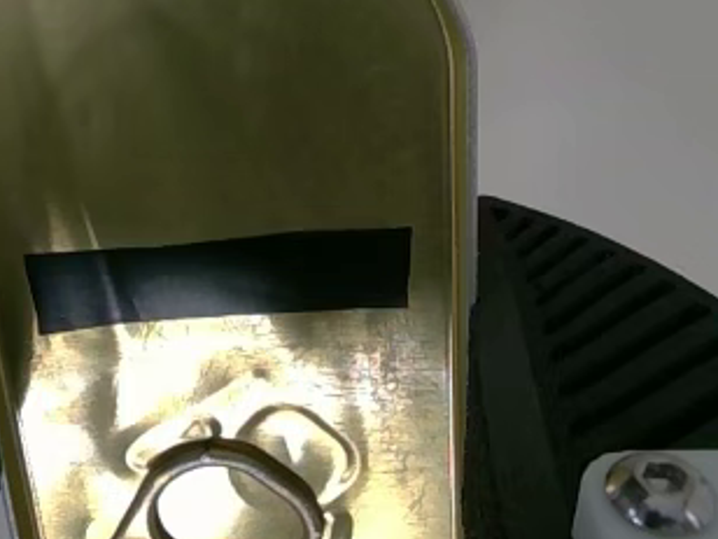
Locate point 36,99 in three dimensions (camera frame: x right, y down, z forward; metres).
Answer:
(-0.033, -0.017, 0.089)

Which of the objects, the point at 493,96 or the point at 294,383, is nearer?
the point at 294,383

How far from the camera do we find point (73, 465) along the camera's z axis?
10.4 centimetres

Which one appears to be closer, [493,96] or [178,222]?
[178,222]

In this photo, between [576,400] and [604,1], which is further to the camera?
[604,1]

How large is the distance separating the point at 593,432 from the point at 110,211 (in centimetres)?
5.2

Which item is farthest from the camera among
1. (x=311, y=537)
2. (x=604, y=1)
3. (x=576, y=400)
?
(x=604, y=1)

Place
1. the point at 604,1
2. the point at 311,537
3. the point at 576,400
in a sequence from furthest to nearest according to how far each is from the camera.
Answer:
1. the point at 604,1
2. the point at 311,537
3. the point at 576,400

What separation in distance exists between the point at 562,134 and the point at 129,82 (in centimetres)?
18.4

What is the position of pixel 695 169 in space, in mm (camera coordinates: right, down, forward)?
(94, -28, 260)

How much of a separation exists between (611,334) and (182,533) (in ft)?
0.175

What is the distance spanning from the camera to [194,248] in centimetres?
9.7

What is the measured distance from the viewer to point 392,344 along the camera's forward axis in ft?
0.337

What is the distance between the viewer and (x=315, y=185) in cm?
9.6

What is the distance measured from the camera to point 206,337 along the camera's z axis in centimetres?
10.1

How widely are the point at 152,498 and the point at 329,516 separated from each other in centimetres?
2.0

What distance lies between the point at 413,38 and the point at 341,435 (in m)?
0.045

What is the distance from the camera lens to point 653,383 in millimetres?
86

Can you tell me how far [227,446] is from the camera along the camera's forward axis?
10.4 cm

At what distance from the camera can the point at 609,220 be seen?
26.3 centimetres

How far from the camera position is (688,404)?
0.268 feet

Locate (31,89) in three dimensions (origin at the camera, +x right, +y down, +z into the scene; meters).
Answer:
(-0.033, -0.018, 0.089)
